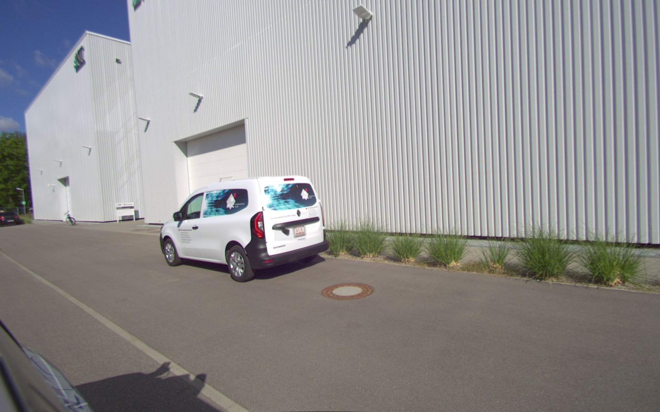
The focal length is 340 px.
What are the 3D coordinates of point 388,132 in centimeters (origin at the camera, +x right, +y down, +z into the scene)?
(172, -191, 927)

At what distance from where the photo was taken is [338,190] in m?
10.5

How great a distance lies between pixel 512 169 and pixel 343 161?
462cm

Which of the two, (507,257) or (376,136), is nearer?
(507,257)

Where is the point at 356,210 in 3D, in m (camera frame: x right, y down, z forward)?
(0.95, 0.16, 10.12)

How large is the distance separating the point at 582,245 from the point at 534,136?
317 cm

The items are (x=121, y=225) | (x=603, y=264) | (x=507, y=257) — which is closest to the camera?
(x=603, y=264)

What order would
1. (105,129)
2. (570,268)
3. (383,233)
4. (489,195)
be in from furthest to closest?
1. (105,129)
2. (489,195)
3. (383,233)
4. (570,268)

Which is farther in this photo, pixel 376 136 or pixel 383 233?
pixel 376 136

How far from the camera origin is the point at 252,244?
5.64m

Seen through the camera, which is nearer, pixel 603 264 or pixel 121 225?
pixel 603 264

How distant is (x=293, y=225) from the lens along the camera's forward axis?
234 inches

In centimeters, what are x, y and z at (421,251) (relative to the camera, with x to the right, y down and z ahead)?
(180, 84, 637)

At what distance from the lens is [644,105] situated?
231 inches

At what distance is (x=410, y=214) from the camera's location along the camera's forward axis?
899cm

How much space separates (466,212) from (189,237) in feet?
20.2

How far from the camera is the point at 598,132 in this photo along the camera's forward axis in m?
6.36

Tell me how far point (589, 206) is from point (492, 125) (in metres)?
2.40

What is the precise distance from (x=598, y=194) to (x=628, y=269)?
101 inches

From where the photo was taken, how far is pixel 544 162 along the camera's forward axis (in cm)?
700

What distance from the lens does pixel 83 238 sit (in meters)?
16.3

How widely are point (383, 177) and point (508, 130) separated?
10.6ft

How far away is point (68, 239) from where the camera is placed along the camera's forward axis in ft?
54.1
